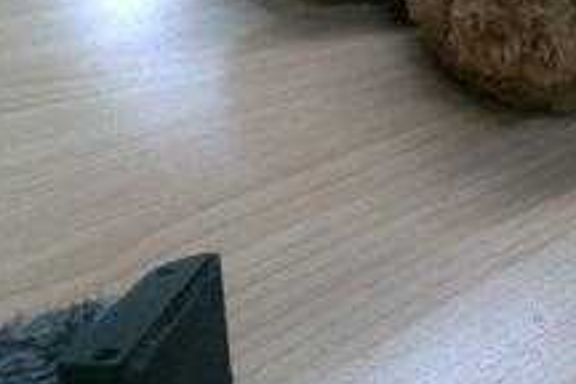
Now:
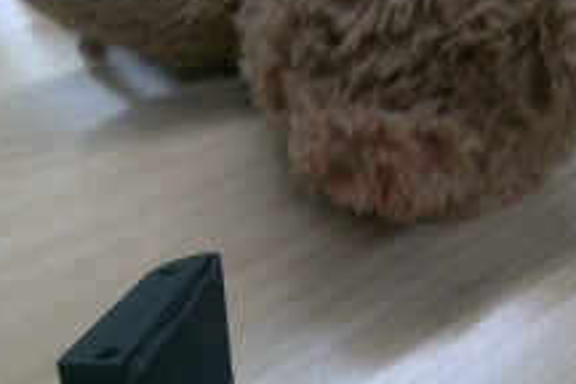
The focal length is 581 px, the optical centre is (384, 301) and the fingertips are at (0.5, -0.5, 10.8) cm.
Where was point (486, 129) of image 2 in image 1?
out of view
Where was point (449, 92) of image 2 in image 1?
out of view
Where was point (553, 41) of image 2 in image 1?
out of view
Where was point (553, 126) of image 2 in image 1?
out of view
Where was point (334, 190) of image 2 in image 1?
[487, 47]
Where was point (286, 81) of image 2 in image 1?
out of view
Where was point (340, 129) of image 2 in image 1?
out of view
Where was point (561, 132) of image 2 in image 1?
out of view
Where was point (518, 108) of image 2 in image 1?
out of view
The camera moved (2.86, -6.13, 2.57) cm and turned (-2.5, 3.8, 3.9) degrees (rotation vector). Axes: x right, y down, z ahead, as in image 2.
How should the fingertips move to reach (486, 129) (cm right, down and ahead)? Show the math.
In image 1: out of view, so can't triangulate
Estimated depth ≈ 16.0 cm
Right of the camera = (x - centre x) · depth / focal length = (486 - 384) · 16.0 / 581 = 2.8 cm
Down from the camera = (y - centre y) · depth / focal length = (129 - 301) · 16.0 / 581 = -4.7 cm
Offset = (right, down, depth) - fingertips = (2.8, -4.7, 16.0) - (0.5, -0.5, 10.8) = (2.3, -4.2, 5.2) cm
Would closing now pinch that exact spot? no
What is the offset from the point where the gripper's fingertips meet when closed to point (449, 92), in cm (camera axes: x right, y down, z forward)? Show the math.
In image 1: out of view, so can't triangulate
Estimated depth ≈ 15.4 cm
Right of the camera = (x - centre x) · depth / focal length = (449 - 384) · 15.4 / 581 = 1.7 cm
Down from the camera = (y - centre y) · depth / focal length = (92 - 301) · 15.4 / 581 = -5.5 cm
Offset = (right, down, depth) - fingertips = (1.7, -5.5, 15.4) - (0.5, -0.5, 10.8) = (1.2, -5.0, 4.6) cm
Would closing now pinch that exact spot? no
